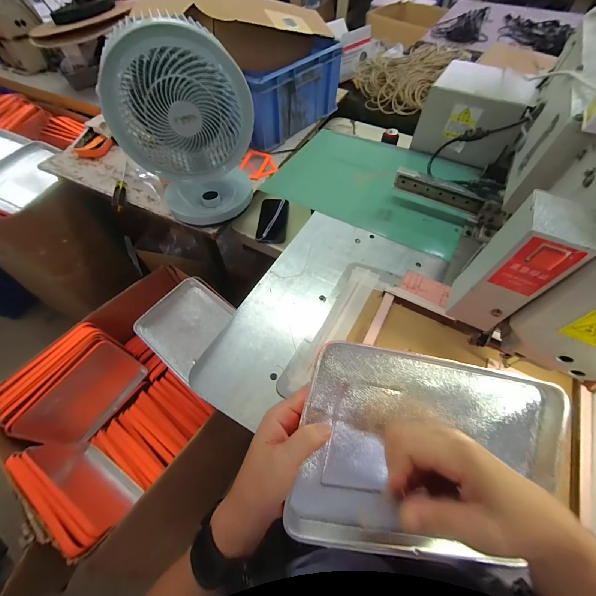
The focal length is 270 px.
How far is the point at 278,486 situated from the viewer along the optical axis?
21.4 centimetres

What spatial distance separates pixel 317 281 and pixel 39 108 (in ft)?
3.742

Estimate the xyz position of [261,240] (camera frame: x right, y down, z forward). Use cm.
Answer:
(-8.8, -13.7, 64.7)

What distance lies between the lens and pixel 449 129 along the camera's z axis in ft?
1.959

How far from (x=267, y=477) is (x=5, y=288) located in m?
1.620

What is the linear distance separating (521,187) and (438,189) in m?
0.222

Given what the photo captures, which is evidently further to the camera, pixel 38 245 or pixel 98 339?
pixel 38 245

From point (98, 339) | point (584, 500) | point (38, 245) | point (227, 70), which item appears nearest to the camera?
point (584, 500)

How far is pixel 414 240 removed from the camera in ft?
1.663

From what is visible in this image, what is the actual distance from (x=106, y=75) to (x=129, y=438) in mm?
776

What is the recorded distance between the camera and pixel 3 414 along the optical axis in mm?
577

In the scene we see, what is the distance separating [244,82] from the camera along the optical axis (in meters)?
0.429

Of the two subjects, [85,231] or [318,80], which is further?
[85,231]

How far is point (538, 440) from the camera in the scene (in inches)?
11.16

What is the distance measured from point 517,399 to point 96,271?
112.4 centimetres

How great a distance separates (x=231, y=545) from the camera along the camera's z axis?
228 mm

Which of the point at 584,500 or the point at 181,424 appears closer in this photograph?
the point at 584,500

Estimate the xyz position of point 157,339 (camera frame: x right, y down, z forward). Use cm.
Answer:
(-31.3, 9.3, 60.7)

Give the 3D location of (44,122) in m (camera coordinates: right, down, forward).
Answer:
(-0.835, -0.577, 0.892)

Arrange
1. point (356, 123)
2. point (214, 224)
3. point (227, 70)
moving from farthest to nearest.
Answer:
point (356, 123) > point (214, 224) > point (227, 70)

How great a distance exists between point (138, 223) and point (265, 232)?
0.572m

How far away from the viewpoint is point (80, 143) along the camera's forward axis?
74.3 cm

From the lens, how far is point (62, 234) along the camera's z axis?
2.572 feet
